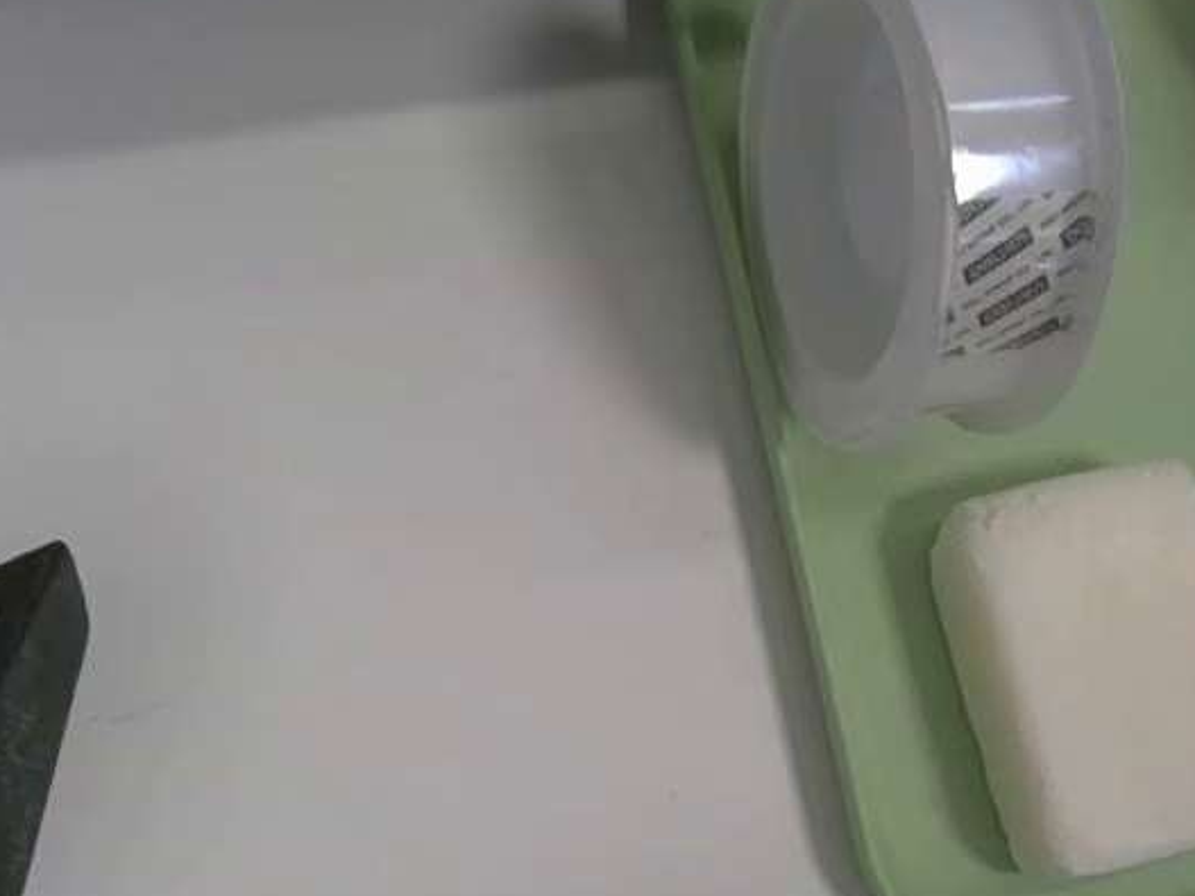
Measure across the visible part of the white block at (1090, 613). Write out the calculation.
True size ≈ 8.4 cm
Opposite edges: (1056, 478), (1152, 861)
Size in the image = √((1152 − 1056)² + (861 − 478)²) = 395 px
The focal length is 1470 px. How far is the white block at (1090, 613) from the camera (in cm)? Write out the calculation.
Depth = focal length × true size / size in the image = 1470 × 8.4 / 395 = 31.3 cm
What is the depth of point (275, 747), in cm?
32.1
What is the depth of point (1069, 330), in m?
0.27
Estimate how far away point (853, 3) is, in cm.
27.4
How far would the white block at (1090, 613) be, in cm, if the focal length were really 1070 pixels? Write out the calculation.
Depth = focal length × true size / size in the image = 1070 × 8.4 / 395 = 22.8 cm
